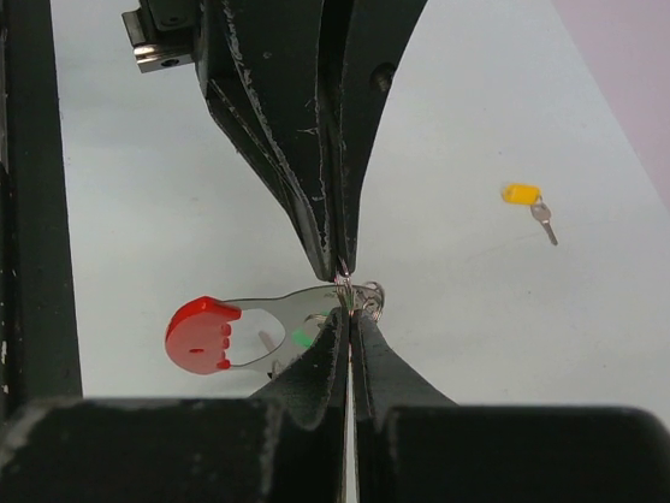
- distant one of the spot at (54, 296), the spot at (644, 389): The spot at (644, 389).
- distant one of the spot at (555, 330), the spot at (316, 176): The spot at (555, 330).
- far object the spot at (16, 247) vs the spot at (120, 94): The spot at (120, 94).
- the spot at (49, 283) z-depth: 35.0 cm.
